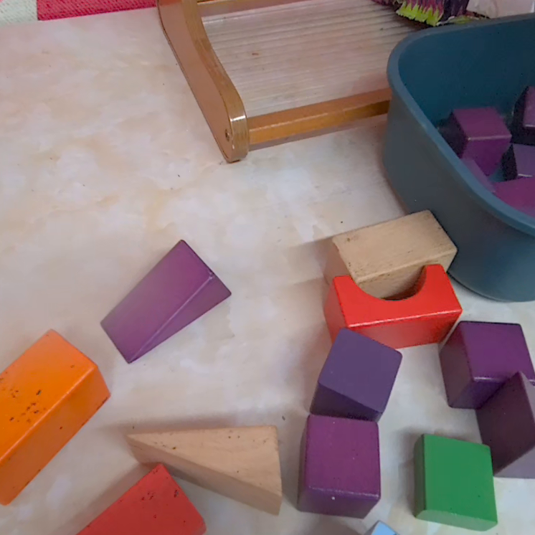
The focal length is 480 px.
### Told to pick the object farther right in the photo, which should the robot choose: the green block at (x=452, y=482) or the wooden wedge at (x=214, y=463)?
the green block

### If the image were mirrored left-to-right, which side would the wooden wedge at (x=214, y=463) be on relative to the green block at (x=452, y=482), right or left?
right

